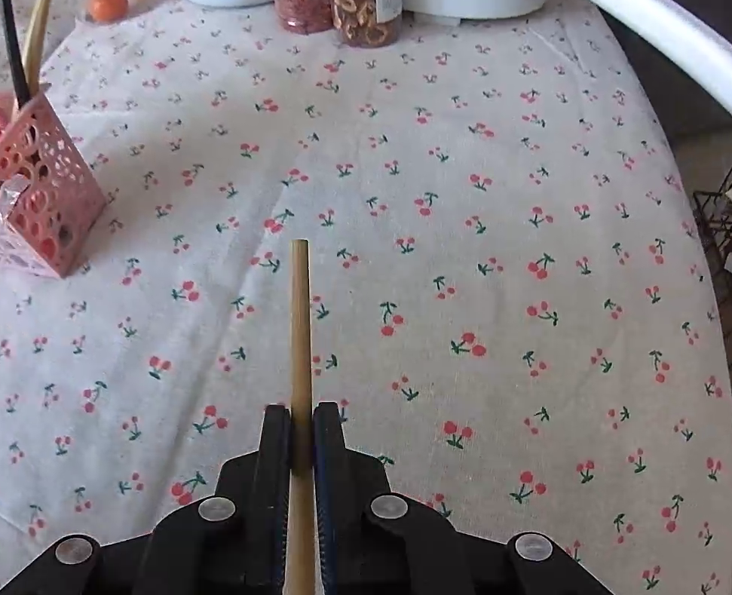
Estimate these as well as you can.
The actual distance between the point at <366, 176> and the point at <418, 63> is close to 126 millimeters.
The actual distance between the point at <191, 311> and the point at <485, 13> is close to 334 millimeters.
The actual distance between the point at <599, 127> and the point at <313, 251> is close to 233 millimeters.
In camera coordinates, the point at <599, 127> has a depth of 298 millimeters.
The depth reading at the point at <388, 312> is 232 millimeters.
